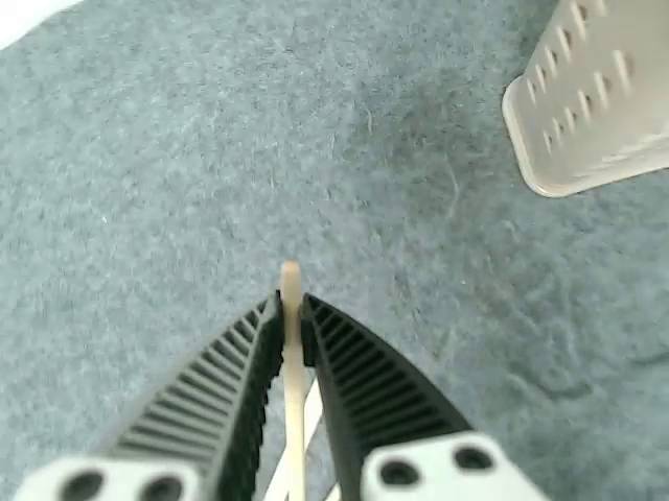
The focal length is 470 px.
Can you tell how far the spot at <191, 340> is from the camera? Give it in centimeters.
Estimated at 29.8 cm.
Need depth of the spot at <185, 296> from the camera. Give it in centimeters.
That's 30.1 cm.
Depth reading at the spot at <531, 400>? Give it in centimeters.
About 26.4 cm from the camera.
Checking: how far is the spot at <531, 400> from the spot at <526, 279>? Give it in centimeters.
~6.7 cm
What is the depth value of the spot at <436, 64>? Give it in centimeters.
I'd say 28.4 cm.
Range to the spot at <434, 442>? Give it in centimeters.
It's roughly 7.6 cm from the lens.
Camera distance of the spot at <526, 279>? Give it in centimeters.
26.9 cm.
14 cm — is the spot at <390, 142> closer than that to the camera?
no
